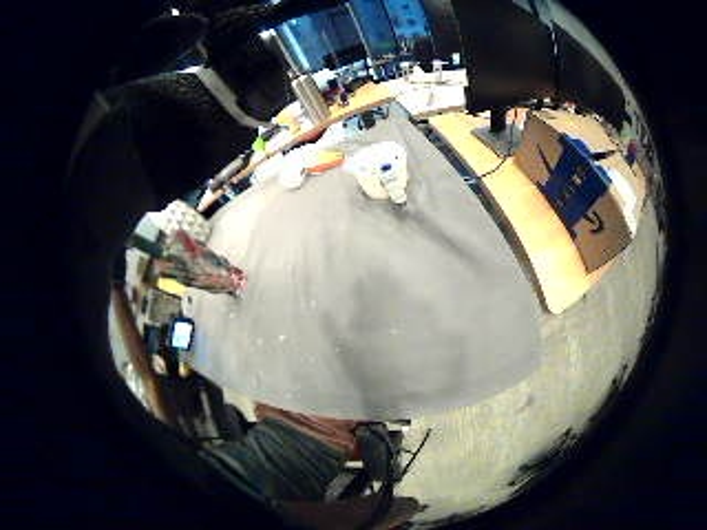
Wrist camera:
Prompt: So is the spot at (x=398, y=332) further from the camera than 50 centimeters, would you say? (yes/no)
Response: No

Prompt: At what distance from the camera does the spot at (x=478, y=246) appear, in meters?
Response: 0.270 meters

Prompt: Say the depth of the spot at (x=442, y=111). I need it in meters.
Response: 0.568 meters

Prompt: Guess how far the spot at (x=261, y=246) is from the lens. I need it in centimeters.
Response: 45.8 centimeters

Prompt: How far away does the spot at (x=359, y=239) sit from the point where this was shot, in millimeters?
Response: 359 millimeters

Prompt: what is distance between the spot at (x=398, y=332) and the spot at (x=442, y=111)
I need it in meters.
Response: 0.835 meters

